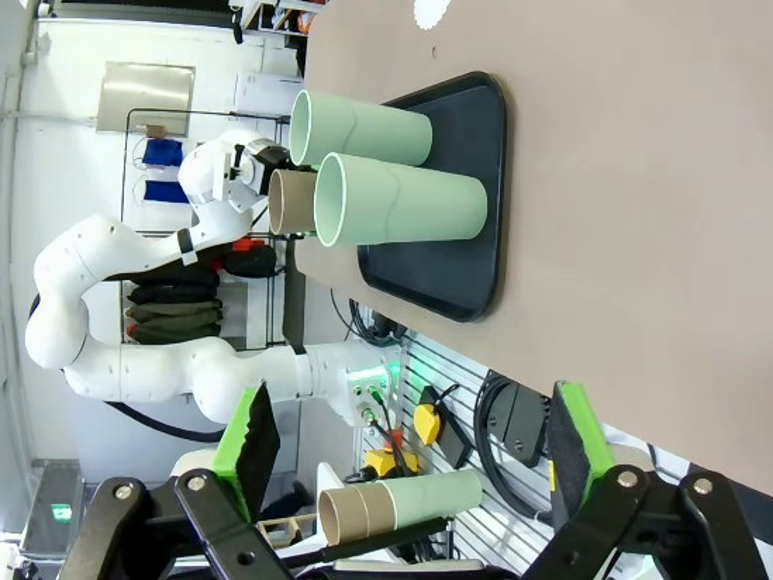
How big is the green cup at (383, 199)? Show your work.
Actual size: about 17.3 cm
Edge pixels: (314, 199), (486, 199)
Apparent size = 486 - 314 = 172 px
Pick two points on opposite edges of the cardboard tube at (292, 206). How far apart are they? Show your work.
Actual size: about 7.7 cm
Edge pixels: (292, 172), (292, 231)
Apparent size = 231 - 172 = 59 px
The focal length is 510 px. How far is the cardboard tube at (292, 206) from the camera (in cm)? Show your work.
Depth = focal length * actual size / apparent size = 510 * 7.7 / 59 = 66.6 cm
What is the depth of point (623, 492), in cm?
9.0
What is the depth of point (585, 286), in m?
0.394
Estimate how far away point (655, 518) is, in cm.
8.8
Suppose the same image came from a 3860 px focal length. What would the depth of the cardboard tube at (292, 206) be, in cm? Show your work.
Depth = focal length * actual size / apparent size = 3860 * 7.7 / 59 = 503.8 cm
